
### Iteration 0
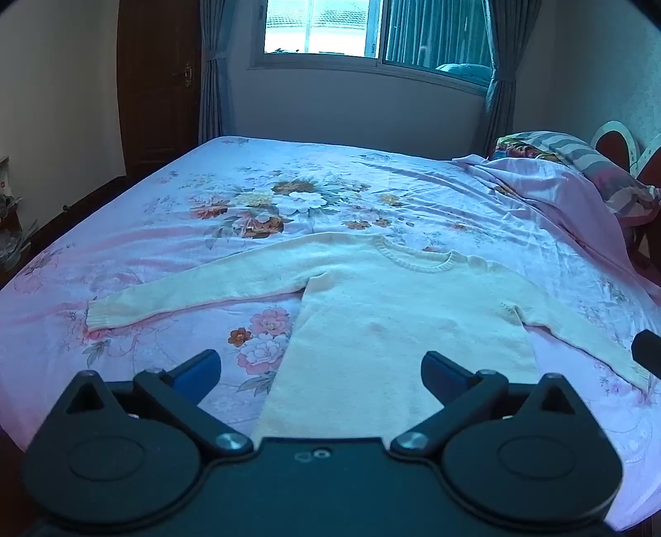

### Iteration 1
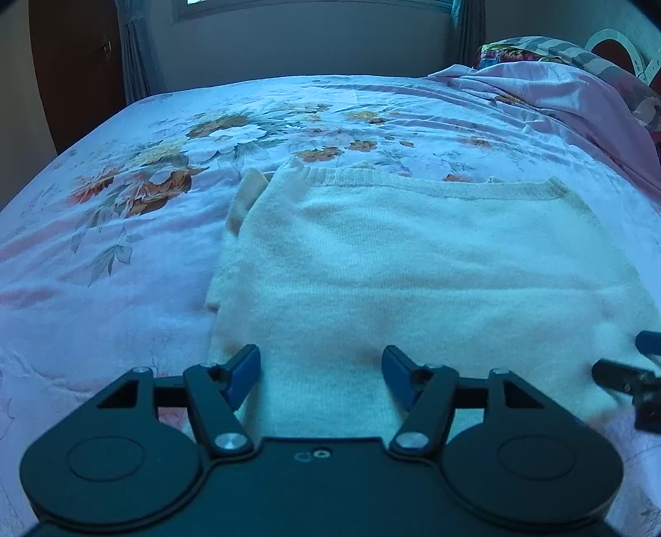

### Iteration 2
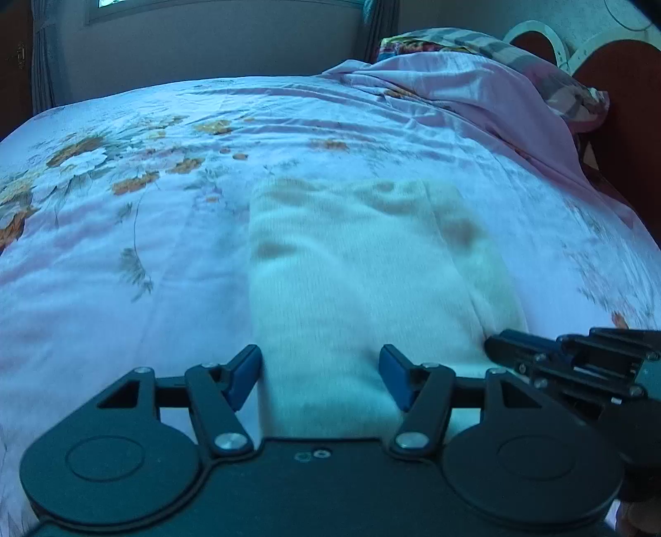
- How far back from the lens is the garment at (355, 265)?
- 8.2 inches
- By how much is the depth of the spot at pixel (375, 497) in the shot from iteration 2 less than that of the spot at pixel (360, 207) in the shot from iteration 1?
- 8.9 inches
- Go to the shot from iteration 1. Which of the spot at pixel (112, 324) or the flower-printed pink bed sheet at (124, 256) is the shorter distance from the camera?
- the spot at pixel (112, 324)
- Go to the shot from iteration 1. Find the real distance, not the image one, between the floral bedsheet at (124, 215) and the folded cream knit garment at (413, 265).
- 12.4 inches
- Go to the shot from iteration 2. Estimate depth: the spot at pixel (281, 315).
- 6.7 inches
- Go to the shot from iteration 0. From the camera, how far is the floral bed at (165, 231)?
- 24.2 inches
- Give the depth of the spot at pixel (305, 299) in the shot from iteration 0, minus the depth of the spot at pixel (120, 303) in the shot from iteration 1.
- 10.1 inches
